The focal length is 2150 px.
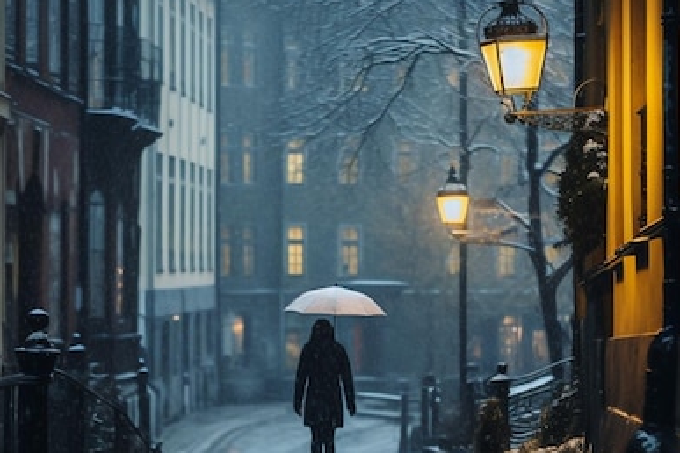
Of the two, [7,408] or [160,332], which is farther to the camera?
[160,332]

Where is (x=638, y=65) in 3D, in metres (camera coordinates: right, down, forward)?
(2.00, -1.08, 14.40)

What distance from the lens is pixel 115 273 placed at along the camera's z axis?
41.6 meters

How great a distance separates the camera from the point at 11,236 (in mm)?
32117

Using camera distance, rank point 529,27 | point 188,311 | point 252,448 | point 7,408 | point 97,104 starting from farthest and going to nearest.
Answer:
point 188,311 > point 252,448 > point 97,104 > point 529,27 > point 7,408

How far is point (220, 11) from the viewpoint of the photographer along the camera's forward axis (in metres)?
67.8

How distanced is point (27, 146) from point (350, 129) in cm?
955

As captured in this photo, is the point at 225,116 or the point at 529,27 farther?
the point at 225,116

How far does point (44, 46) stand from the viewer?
3492 centimetres

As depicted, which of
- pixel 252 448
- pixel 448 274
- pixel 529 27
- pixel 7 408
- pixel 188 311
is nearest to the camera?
pixel 7 408

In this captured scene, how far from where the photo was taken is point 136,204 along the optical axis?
43.9 m

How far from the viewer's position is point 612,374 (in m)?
14.6

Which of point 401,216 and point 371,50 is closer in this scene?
point 371,50

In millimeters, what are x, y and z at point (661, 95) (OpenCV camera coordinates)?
(1822, -742, 12194)

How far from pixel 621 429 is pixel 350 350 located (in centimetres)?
6410

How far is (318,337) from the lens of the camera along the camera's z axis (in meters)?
20.9

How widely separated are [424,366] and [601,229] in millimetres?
58998

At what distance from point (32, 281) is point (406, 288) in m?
44.9

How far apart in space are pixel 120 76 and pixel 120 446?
47.2 feet

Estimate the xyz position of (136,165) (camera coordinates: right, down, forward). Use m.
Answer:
(-4.10, -1.22, 43.12)

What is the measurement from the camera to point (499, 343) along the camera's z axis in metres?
77.1

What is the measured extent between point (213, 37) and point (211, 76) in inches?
47.9

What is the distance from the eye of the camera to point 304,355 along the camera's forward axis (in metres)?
20.9
